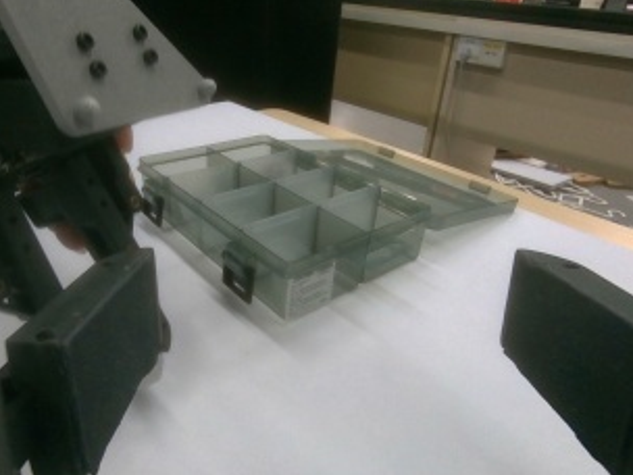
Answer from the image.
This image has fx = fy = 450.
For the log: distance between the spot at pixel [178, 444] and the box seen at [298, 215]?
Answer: 15.6 centimetres.
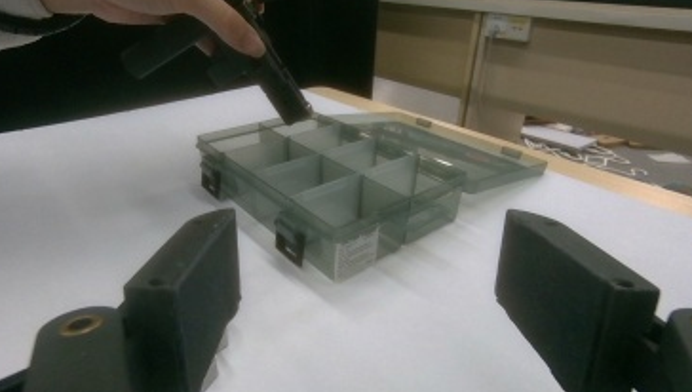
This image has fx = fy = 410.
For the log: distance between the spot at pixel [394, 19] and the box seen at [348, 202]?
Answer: 181.5 centimetres.
